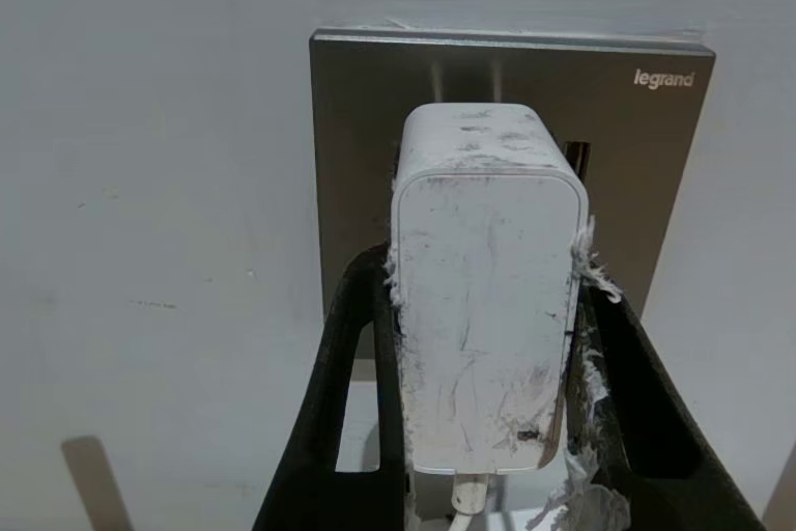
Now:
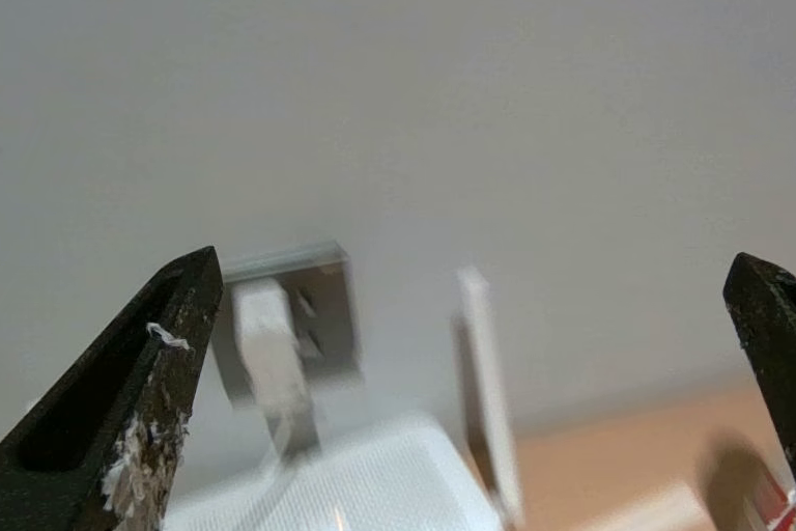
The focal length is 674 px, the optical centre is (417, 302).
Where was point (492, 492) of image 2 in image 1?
out of view
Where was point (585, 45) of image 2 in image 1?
out of view
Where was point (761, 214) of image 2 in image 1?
out of view
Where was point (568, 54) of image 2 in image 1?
out of view
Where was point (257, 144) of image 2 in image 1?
out of view
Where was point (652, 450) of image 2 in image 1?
out of view
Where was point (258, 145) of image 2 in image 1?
out of view
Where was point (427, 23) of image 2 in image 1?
out of view
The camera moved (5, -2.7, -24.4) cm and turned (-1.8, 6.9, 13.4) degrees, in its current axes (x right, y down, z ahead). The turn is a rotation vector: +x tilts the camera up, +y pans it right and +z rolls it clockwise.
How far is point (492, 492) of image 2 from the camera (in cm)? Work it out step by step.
Same point in image 1: out of view, so can't triangulate
Depth by eye ≈ 49.4 cm
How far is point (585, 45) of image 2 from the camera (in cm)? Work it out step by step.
Same point in image 1: out of view, so can't triangulate
Depth by eye ≈ 40.7 cm
